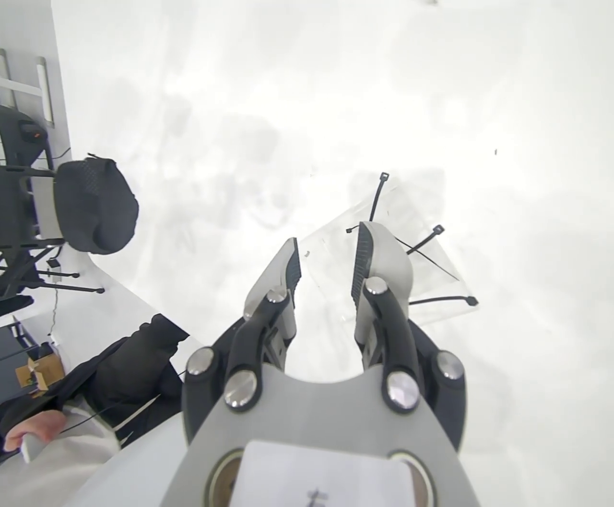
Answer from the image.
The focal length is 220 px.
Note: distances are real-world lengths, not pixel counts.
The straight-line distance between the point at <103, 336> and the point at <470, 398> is 135.8in.
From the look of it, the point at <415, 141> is 6.3in from the camera.
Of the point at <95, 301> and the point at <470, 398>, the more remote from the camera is the point at <95, 301>.
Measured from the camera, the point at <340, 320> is 8.4in away.
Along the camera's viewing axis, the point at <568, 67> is 4.8in out.
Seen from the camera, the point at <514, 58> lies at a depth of 5.1in.
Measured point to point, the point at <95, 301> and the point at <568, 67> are 133.6in apart.
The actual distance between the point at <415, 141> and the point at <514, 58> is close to 2.6in.
